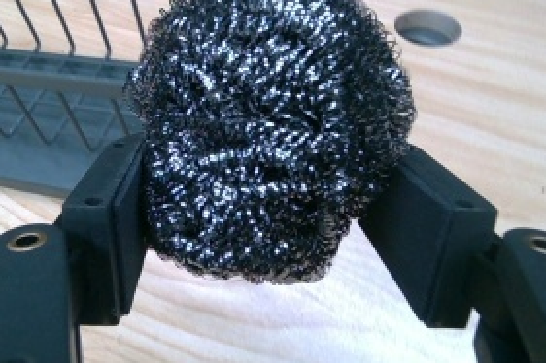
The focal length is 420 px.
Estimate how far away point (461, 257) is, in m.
0.072
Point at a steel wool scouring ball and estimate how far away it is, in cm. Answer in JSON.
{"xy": [269, 90], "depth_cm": 7.2}
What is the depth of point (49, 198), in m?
0.261
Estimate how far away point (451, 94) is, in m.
0.283
